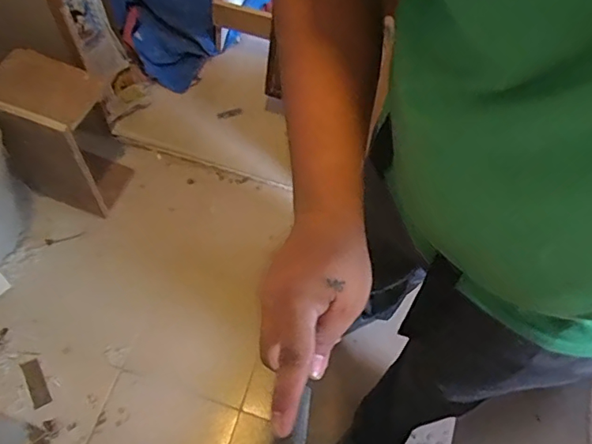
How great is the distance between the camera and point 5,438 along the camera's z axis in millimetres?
1075

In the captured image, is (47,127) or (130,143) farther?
(130,143)

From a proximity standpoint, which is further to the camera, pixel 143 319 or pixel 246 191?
pixel 246 191

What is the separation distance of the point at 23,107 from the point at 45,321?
540mm

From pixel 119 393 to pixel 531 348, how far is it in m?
0.953

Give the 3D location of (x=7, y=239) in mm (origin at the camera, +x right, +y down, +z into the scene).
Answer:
(-770, 47, 1287)

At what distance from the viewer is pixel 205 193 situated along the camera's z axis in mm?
1425

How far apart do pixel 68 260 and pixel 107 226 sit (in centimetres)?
13.8

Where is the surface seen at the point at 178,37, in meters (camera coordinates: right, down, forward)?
(-0.379, -0.592, 1.577)

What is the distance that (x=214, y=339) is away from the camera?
125.1cm

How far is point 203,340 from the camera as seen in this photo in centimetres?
124.7

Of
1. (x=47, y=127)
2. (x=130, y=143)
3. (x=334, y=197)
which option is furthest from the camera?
(x=130, y=143)

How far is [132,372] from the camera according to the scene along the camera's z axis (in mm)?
1190

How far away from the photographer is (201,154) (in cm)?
146.2

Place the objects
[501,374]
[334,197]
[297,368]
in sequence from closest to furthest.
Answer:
[297,368], [334,197], [501,374]

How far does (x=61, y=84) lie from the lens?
3.483 ft

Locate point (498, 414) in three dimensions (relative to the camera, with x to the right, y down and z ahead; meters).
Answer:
(0.397, 0.379, 1.005)

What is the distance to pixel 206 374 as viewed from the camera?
1207mm

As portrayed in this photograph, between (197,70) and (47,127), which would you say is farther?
(197,70)

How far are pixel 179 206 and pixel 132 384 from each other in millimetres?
493

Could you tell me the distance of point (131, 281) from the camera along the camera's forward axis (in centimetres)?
130.6

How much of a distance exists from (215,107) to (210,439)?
949 mm

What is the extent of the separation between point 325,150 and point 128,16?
1.437m
